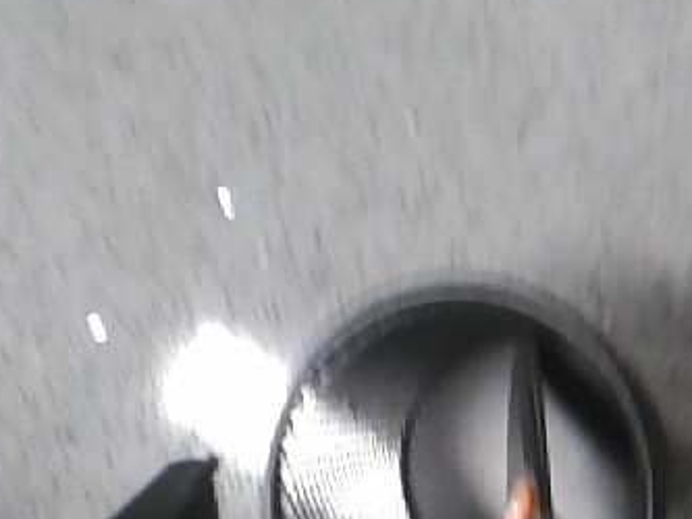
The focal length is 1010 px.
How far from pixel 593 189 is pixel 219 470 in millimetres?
150

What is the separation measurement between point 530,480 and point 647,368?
0.240 ft

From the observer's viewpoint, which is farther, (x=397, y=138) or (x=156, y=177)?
(x=156, y=177)

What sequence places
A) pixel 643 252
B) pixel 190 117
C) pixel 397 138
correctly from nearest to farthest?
pixel 643 252, pixel 397 138, pixel 190 117

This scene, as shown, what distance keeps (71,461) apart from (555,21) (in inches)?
8.52

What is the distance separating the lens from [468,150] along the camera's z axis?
32.4 centimetres

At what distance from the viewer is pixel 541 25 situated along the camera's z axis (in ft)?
1.054

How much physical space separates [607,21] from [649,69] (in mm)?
21

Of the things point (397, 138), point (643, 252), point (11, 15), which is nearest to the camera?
point (643, 252)

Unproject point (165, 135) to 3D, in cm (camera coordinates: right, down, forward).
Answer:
(-6.2, -4.3, 36.2)

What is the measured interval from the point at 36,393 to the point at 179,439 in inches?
2.21

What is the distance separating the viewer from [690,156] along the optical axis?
29.9 centimetres

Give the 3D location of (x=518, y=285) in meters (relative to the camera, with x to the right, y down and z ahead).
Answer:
(0.054, 0.008, 0.313)

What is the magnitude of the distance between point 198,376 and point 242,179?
0.067m

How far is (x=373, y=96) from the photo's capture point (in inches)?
13.28

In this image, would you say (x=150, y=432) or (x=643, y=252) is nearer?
(x=643, y=252)

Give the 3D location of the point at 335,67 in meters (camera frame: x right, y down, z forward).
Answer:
(-0.003, -0.064, 0.343)

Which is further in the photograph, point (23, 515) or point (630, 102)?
point (23, 515)

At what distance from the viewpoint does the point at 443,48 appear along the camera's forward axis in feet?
1.086

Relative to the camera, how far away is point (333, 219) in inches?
13.25

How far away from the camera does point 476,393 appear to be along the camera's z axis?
0.978ft

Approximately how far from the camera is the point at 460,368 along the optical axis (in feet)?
0.979

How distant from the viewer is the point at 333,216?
1.104ft
